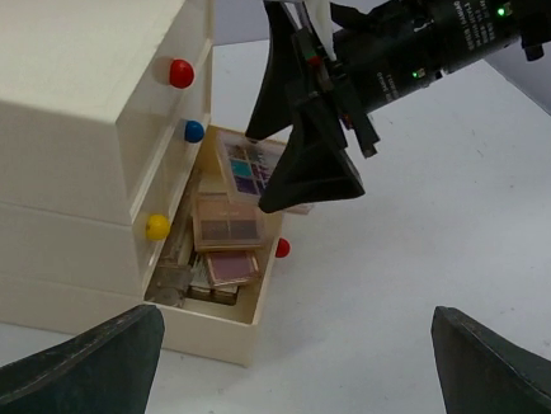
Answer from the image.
Prompt: How far off are the gripper fingertips from the red knob at (183,75)? I need it in cm. Roughly is fine. Digits only.
Response: 26

Prompt: how far sideways is the blue knob at (193,130) from the tool tip
I need it in cm. Roughly is fine.
Response: 10 left

